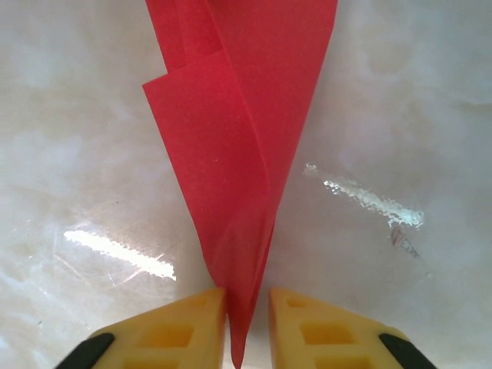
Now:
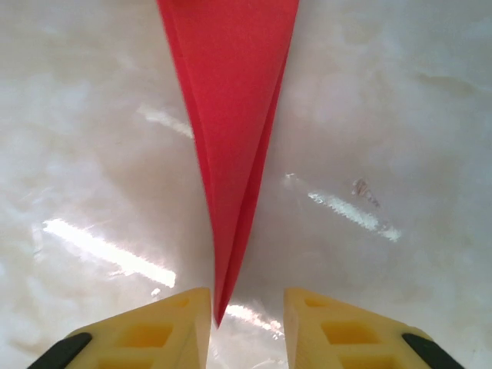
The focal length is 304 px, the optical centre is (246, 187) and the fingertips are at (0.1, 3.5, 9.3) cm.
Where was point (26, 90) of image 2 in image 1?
[13, 150]
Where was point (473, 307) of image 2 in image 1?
out of view
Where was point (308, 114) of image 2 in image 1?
[332, 157]
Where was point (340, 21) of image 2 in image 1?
[365, 49]
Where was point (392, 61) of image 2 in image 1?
[428, 89]
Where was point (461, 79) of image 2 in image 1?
out of view
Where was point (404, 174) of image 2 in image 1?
[447, 219]
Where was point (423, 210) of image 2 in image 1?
[471, 257]
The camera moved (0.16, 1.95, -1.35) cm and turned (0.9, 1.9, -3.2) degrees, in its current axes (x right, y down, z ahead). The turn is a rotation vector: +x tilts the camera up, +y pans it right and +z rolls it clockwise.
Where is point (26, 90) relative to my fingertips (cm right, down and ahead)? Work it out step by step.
Same point in image 1: (13, 150)
Lens distortion: small
Corrected for the turn = (13, 150) rotated by (-0.9, -1.9, 3.2) degrees = (-1, 140)
Shift in y = 140 - 90 = 50 px
Pixels from centre = 140 - 187 = -47 px
Depth = (focal length * move down - pixels from centre * move ahead) / shift = (304 * 1.95 - (-47) * (-1.35)) / 50 = (592.8 - 63.45) / 50 = 529.35 / 50 = 10.6 cm
Right of the camera ~ -7.8 cm
Down from the camera ~ -3.5 cm
Offset = (right, down, depth) - fingertips = (-7.8, -3.5, 10.6) - (0.1, 3.5, 9.3) = (-7.9, -7.0, 1.3) cm
Between the fingers? no
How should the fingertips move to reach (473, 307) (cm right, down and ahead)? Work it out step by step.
Same point in image 1: out of view, so can't triangulate
Estimated depth ~ 11.7 cm
Right of the camera ~ 8.9 cm
Down from the camera ~ 4.7 cm
Offset = (right, down, depth) - fingertips = (8.9, 4.7, 11.7) - (0.1, 3.5, 9.3) = (8.8, 1.2, 2.4) cm
Between the fingers? no
